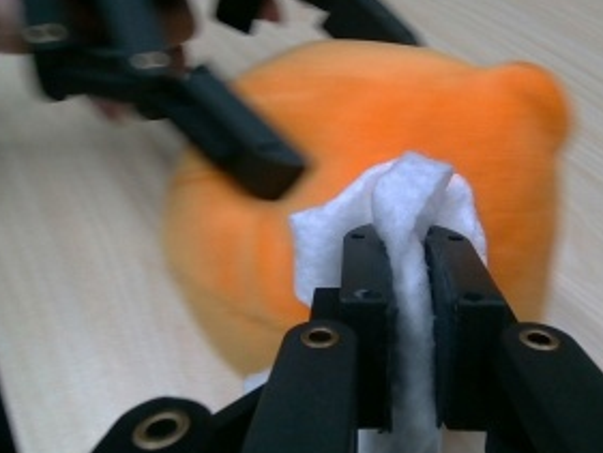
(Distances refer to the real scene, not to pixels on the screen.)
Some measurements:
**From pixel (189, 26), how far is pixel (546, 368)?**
0.174m

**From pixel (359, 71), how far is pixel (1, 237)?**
0.205m

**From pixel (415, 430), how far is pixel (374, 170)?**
0.058m

